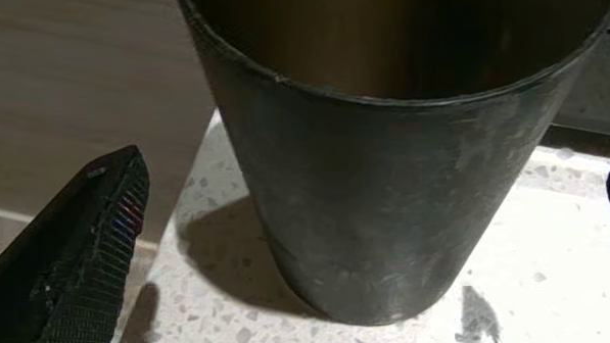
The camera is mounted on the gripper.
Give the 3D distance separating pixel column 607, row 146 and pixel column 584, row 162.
Approx. 0.011 metres.

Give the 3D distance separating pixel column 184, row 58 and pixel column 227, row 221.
Approx. 0.121 metres.

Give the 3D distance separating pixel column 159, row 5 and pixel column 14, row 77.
Approx. 0.126 metres.

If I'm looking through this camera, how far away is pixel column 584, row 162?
Approx. 0.218 metres.

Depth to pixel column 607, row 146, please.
Approx. 0.221 metres.

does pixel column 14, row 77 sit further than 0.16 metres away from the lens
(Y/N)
Y.

